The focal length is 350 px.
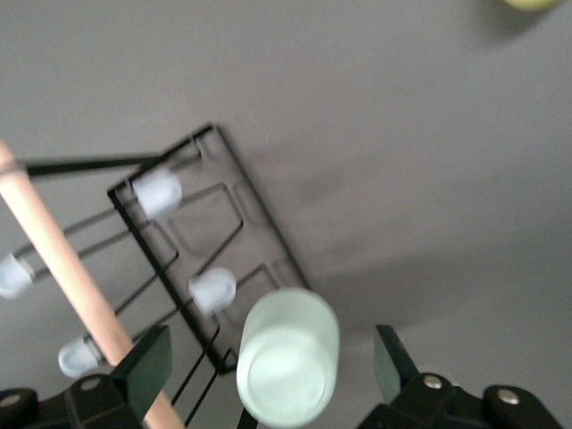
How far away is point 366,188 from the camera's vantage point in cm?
32.8

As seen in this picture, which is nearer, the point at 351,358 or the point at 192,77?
the point at 192,77

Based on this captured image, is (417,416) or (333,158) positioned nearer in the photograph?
(417,416)

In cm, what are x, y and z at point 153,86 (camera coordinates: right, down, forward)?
(-13.0, -12.5, 33.1)

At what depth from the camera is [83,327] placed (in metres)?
0.385

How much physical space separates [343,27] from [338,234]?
0.620 feet

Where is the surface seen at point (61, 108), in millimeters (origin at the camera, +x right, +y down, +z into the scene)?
(-228, -108, 344)

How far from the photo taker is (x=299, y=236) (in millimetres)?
343

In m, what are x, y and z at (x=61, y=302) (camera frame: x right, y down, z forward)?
(-0.254, 0.097, 0.383)

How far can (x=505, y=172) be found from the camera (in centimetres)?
31.4

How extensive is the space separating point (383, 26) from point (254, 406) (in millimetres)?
313

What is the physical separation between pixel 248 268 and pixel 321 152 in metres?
0.137

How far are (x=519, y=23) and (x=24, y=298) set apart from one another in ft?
1.853

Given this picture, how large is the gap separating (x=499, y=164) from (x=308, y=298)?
21.2 cm

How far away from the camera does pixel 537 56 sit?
0.965 feet

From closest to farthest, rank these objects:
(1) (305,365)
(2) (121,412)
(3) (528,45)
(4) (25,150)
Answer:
(2) (121,412), (1) (305,365), (3) (528,45), (4) (25,150)

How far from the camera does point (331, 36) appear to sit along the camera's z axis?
30.7 centimetres

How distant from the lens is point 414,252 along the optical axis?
13.19 inches

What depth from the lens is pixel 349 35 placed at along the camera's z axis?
0.306 m

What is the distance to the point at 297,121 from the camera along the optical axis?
324mm

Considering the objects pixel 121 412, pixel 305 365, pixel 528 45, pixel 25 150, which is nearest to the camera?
pixel 121 412

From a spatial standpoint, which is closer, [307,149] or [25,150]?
[307,149]

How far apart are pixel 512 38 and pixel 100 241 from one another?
436mm
